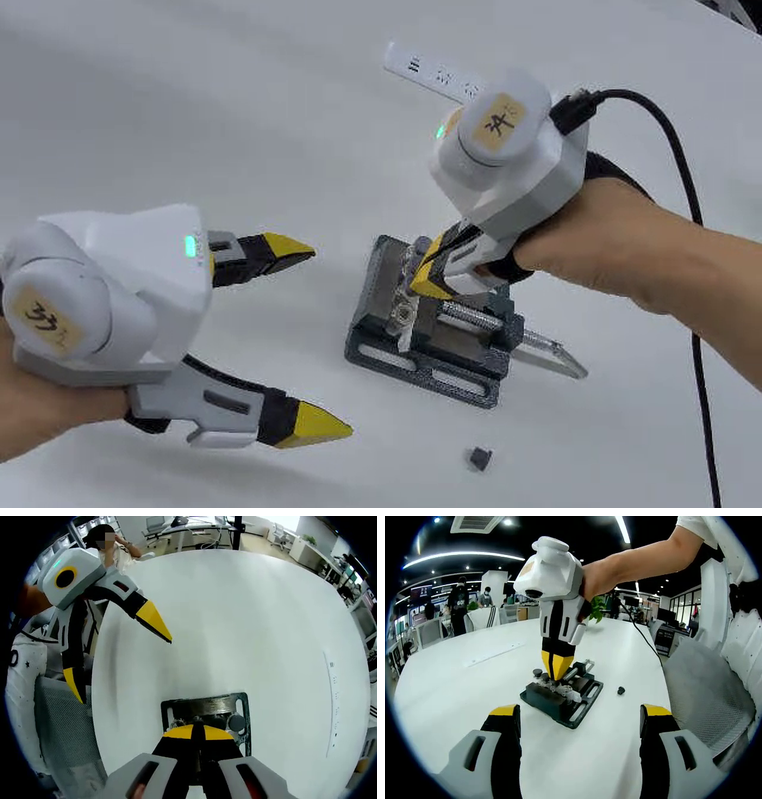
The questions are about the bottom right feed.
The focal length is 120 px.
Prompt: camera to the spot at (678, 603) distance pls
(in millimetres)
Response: around 4078 mm

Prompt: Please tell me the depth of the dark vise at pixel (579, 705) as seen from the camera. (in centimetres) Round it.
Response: around 24 cm

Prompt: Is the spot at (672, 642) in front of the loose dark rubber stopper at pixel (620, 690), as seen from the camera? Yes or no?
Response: no

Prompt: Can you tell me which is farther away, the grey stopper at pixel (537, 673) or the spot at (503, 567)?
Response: the spot at (503, 567)

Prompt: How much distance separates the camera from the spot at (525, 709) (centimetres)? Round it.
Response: around 21 cm

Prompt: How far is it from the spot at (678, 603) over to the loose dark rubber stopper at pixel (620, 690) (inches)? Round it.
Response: around 253 in

